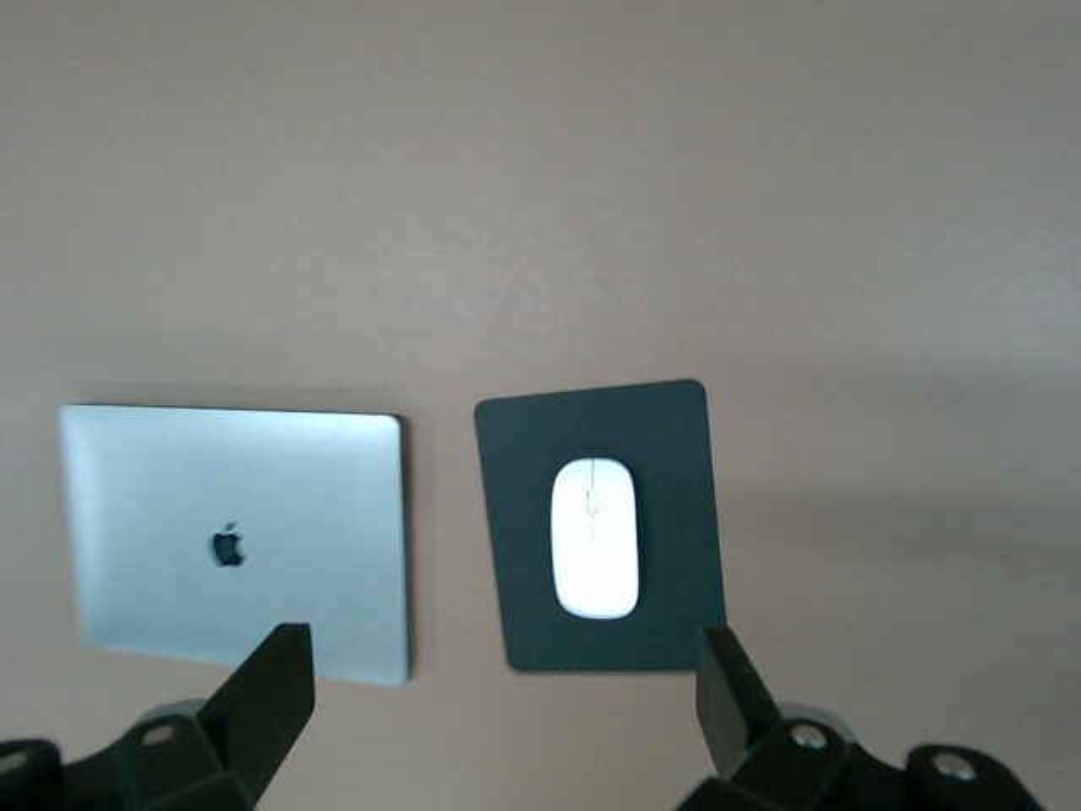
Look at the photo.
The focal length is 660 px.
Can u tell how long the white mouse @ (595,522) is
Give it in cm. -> 11.2 cm end to end.
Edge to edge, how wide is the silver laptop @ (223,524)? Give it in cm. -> I'd put it at 21.0 cm.
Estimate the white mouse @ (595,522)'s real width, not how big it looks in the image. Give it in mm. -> About 58 mm.
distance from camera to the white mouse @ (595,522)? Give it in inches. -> That's 17.5 in.
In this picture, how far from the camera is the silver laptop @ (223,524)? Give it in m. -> About 0.519 m from the camera.
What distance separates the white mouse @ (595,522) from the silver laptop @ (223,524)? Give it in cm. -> The distance is about 30.0 cm.
